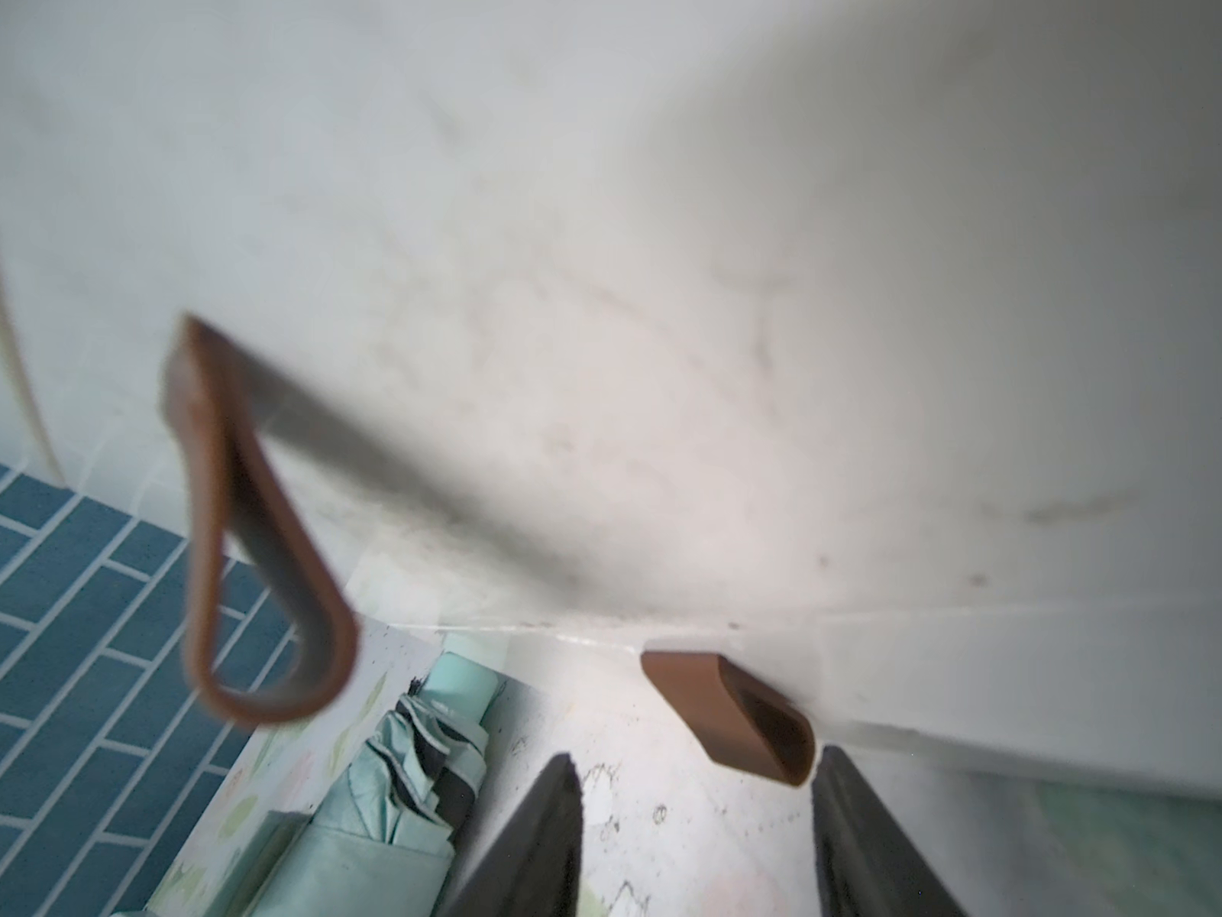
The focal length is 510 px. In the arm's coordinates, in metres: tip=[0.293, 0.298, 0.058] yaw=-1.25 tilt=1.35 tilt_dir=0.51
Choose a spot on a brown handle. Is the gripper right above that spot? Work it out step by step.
Brown handle: at (234, 488)
Where the gripper would land: (685, 769)
Offset right in the picture ≈ 0.007 m, ignoring height (the point only appears left of the landing spot because of the viewpoint)
Offset up in the picture ≈ 0.002 m
Picture right, in the arm's axes = (cos(yaw), sin(yaw)) = (cos(-1.25), sin(-1.25)) = (0.315, -0.949)
Picture up, in the arm's axes = (-sin(yaw), cos(yaw)) = (0.949, 0.315)
Move = offset right × picture right + offset up × picture up = 0.007 × (0.315, -0.949) + 0.002 × (0.949, 0.315) = (0.004, -0.006) m
Target = tip + move = (0.293, 0.298) + (0.004, -0.006) = (0.297, 0.292) m
Length of the move = √(0.004² + (-0.006)²) = 0.007 m
Lined up (within 0.02 m)? 0.007 < 0.02, so yes
